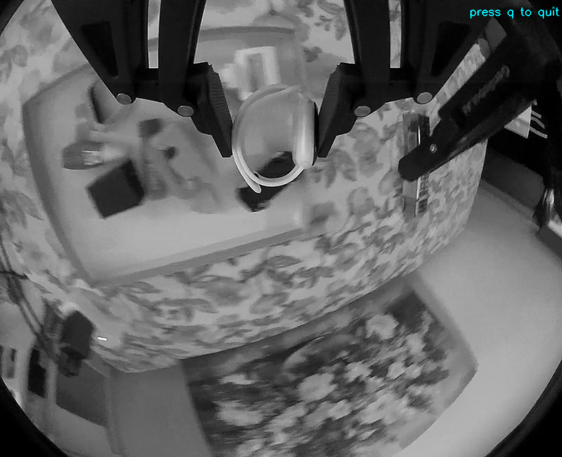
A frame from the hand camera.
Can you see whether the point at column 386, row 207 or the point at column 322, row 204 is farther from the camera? The point at column 386, row 207
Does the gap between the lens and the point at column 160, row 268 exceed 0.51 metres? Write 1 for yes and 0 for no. 0
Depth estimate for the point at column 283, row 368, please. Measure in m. 0.343 metres
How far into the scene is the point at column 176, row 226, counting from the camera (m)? 0.225 metres
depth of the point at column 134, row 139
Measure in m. 0.168 metres
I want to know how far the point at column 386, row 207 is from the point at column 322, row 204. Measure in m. 0.151 metres
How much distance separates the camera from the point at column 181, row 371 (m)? 0.342 metres
